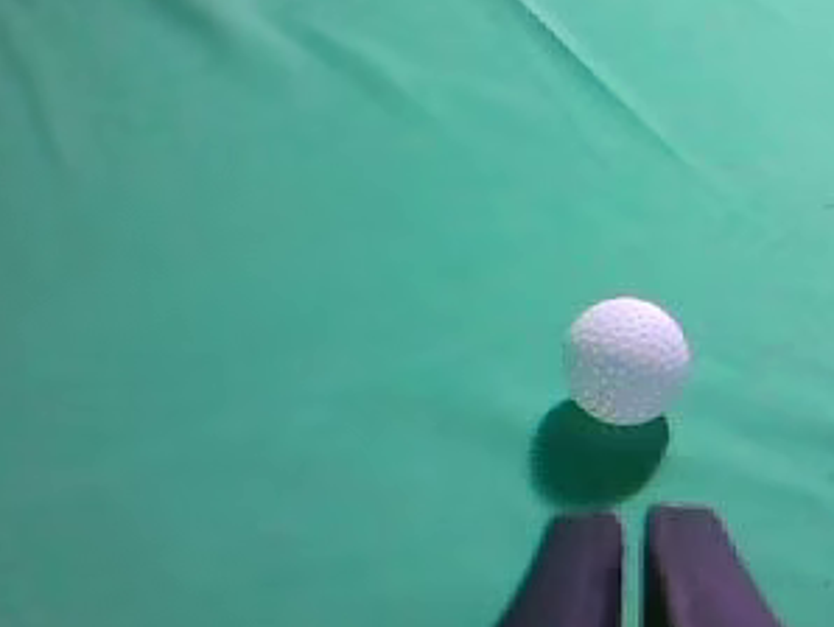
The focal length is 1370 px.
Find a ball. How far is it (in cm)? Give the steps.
Position in the image: (625, 342)
Opposite edges: (628, 298), (628, 424)
Span in the image = 424 - 298 = 126 px
True span ≈ 3.9 cm
Depth = focal length * true span / span in the image = 1370 * 3.9 / 126 = 42.4 cm
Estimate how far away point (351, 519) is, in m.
0.405
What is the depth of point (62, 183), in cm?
54.0
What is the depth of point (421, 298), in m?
0.486
